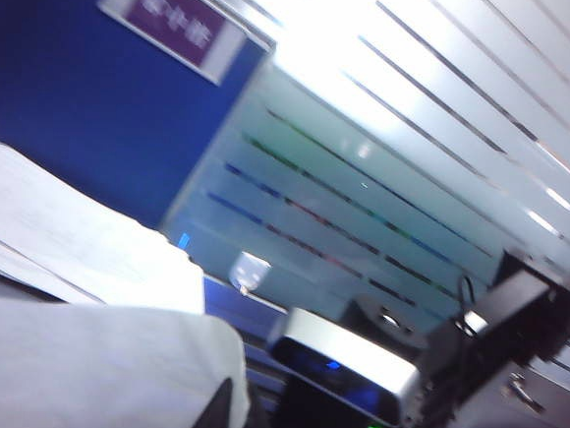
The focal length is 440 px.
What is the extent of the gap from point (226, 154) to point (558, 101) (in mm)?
666

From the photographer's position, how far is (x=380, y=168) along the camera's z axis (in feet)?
2.776

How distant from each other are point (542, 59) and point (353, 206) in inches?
17.80

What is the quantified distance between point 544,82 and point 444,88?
0.710 ft

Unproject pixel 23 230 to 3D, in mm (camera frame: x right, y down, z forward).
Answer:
(-273, 17, 466)

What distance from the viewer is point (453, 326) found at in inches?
17.00

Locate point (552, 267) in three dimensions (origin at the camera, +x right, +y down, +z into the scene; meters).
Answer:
(0.630, 0.125, 1.062)

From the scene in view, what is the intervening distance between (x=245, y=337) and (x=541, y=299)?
558mm

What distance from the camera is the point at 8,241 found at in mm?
436

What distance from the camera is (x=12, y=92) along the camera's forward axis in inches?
22.64

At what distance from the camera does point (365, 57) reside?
758 millimetres

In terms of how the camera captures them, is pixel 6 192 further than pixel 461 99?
No

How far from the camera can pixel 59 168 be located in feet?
2.053

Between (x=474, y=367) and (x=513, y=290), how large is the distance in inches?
4.01

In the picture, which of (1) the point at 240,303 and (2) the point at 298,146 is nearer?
(2) the point at 298,146

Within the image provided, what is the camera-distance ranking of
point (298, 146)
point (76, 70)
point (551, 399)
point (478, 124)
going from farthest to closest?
point (551, 399)
point (478, 124)
point (298, 146)
point (76, 70)

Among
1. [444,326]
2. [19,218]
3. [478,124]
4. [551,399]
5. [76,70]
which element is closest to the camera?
[444,326]

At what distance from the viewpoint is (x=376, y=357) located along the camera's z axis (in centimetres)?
22.2

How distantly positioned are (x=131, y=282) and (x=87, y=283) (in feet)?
0.185

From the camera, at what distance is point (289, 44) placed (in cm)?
71.9

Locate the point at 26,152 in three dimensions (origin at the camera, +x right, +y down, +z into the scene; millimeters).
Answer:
(-352, -83, 606)

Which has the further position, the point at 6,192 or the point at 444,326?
the point at 6,192

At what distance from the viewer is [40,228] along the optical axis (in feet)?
1.597
